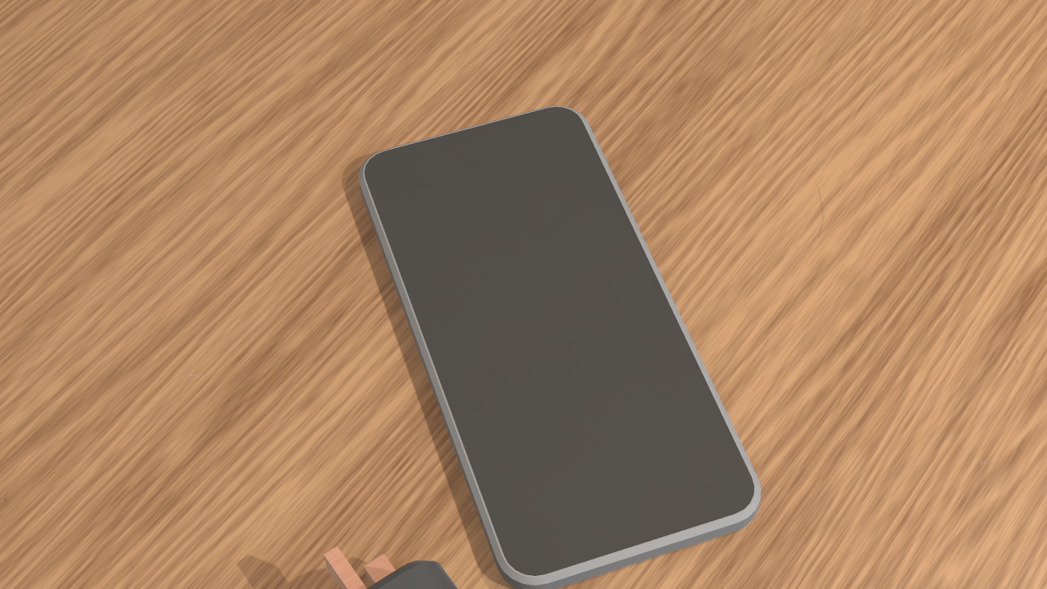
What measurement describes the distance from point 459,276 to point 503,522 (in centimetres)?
8.1

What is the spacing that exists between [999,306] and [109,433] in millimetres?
262

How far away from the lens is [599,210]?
19.64 inches

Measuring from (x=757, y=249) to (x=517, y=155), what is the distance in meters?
0.08

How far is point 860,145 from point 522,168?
10.9 cm

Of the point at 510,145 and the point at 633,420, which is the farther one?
the point at 510,145

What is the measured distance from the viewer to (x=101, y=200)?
0.51 meters

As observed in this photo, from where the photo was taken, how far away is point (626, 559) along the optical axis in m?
0.44

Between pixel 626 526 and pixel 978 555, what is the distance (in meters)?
0.10

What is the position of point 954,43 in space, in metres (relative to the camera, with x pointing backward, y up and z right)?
(-0.548, 0.083, 0.143)

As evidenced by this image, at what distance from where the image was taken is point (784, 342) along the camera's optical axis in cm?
48.1

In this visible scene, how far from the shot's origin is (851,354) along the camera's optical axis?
47.9 cm

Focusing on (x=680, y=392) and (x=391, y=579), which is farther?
(x=680, y=392)

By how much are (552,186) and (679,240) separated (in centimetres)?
4.2

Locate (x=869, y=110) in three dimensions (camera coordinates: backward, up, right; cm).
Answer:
(-53.2, 6.0, 11.2)

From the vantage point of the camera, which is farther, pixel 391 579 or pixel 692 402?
pixel 692 402

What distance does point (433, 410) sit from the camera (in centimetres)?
46.9

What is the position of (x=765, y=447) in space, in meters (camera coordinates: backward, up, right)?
(-0.462, -0.043, 0.068)

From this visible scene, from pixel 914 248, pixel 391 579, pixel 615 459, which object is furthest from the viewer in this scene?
pixel 914 248

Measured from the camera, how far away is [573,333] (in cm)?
47.4

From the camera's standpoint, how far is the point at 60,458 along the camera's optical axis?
46.1cm

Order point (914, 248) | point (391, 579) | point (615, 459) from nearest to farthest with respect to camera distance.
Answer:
1. point (391, 579)
2. point (615, 459)
3. point (914, 248)

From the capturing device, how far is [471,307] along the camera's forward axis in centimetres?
47.9
